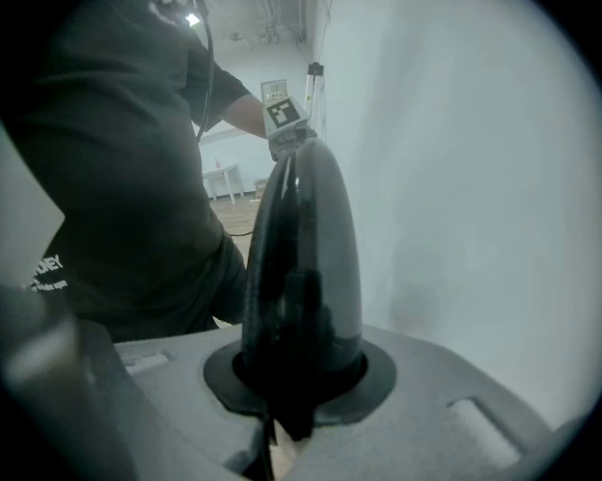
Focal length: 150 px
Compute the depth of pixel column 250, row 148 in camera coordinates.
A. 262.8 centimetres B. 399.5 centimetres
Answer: A
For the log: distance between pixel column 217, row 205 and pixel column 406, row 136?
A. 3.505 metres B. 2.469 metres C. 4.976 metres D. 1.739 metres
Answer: A
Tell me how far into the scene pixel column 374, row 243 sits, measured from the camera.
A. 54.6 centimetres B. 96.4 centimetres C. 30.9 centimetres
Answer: A
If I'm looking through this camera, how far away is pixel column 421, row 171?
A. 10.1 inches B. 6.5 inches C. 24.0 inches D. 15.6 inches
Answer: A
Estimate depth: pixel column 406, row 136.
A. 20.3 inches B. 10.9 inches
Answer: B
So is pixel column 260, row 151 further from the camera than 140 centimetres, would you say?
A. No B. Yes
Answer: B
